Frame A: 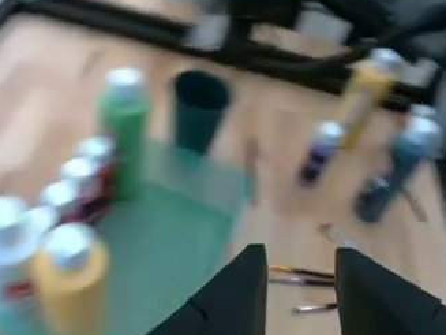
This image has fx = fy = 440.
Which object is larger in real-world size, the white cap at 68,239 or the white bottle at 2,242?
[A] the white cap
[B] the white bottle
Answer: [B] the white bottle
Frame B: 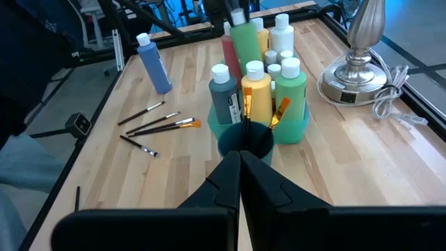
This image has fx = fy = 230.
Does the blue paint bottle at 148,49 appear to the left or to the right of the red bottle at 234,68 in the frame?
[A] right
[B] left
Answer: [B] left
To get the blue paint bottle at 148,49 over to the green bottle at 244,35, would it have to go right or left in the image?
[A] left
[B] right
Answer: [B] right
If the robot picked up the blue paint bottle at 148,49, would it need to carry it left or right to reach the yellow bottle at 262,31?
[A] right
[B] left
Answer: [A] right
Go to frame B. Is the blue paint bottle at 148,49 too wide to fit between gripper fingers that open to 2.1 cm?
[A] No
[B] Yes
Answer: [B] Yes
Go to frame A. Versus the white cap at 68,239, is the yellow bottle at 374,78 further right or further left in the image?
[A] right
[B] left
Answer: [A] right
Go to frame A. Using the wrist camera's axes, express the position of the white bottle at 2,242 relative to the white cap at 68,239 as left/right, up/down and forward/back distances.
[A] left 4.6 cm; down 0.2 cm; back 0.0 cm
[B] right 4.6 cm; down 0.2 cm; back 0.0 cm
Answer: [A] left 4.6 cm; down 0.2 cm; back 0.0 cm
